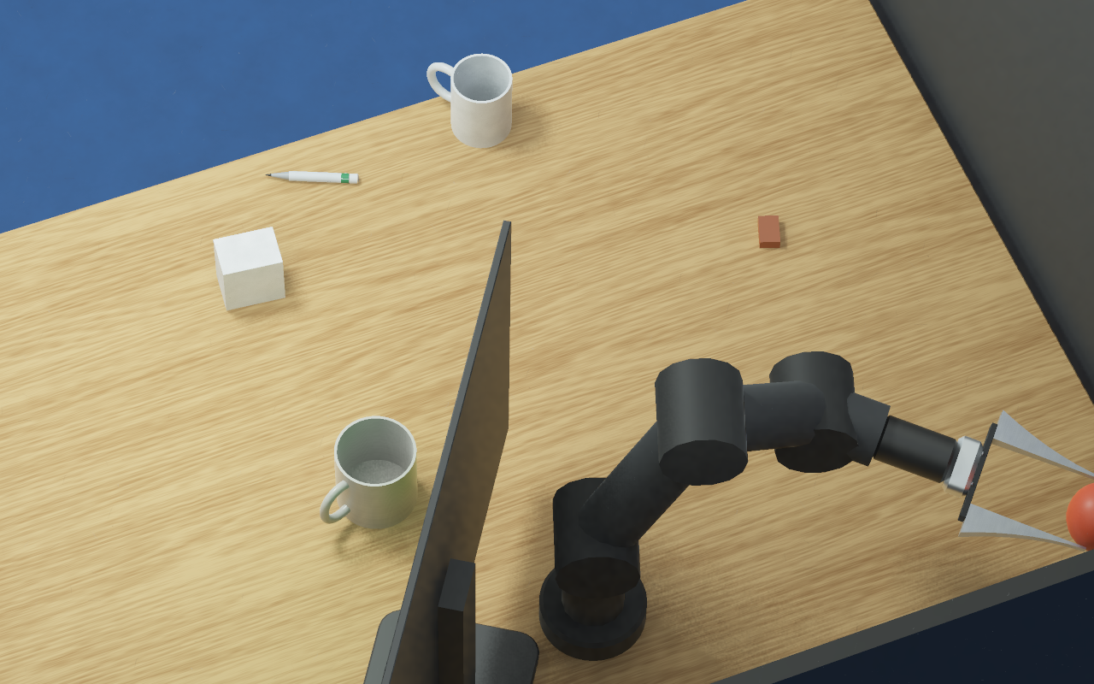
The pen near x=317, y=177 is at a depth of 15 ft.
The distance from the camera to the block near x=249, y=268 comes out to 14 ft.
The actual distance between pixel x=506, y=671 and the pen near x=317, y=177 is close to 2 ft.
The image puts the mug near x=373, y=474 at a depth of 14 ft.
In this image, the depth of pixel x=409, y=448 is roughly 14 ft.
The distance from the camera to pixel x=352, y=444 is 14 ft.
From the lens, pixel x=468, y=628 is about 13 ft away.
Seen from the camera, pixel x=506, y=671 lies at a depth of 14 ft.
